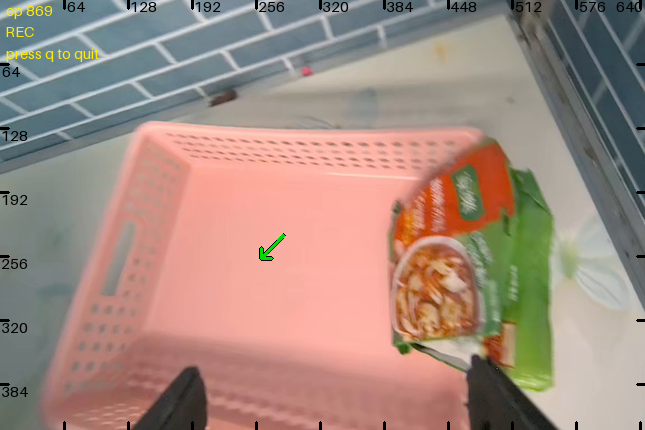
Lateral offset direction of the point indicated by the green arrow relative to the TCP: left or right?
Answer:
left
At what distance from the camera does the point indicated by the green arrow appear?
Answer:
395 millimeters
